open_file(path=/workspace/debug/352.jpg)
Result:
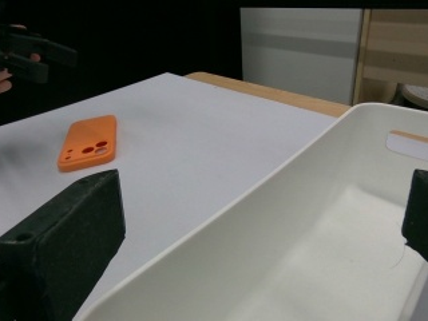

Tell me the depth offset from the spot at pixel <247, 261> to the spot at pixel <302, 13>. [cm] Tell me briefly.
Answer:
By about 125.4 cm.
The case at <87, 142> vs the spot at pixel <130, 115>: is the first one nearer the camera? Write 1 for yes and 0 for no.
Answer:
1
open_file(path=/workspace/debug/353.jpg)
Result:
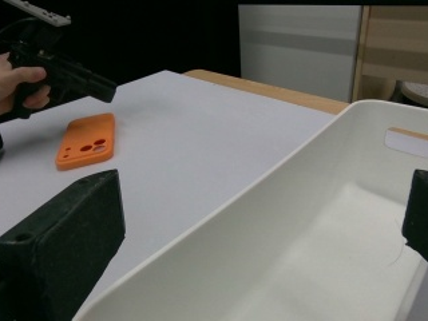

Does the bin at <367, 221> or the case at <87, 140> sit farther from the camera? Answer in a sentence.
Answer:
The case is the more distant one.
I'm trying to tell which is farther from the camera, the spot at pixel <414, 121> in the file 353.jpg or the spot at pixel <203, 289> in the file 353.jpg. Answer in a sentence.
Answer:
The spot at pixel <414, 121> in the file 353.jpg is further away.
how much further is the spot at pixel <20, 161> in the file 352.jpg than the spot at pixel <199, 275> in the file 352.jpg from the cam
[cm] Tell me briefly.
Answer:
28.3 cm more distance.
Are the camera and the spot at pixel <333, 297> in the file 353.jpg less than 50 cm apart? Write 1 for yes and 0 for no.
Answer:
1
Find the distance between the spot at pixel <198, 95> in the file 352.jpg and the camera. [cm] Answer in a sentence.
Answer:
I'd estimate 59.3 cm.
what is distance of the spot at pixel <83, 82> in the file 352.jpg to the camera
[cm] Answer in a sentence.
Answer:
It's roughly 110.2 cm from the lens.
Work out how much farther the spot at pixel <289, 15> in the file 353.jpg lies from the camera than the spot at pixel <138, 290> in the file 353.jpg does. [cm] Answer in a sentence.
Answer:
Depth difference is 136.6 cm.
